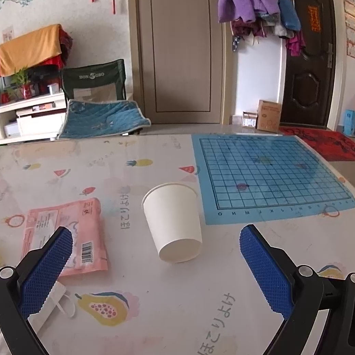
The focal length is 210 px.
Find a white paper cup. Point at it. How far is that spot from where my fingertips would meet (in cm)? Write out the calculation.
Where the fingertips would meet: at (157, 228), depth ≈ 12.9 cm
White paper cup: at (174, 223), depth ≈ 23.5 cm
Ahead = object depth − fingertip depth = 23.5 − 12.9 = 10.6 cm
Right of the fingertips ≈ 2.0 cm
Down from the fingertips ≈ 2.3 cm
Total distance = √(ahead² + right² + down²) = √(10.6² + 2.0² + 2.3²) = 11.0 cm
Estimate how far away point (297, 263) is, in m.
0.213
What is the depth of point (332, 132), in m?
1.912
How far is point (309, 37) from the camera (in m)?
1.523
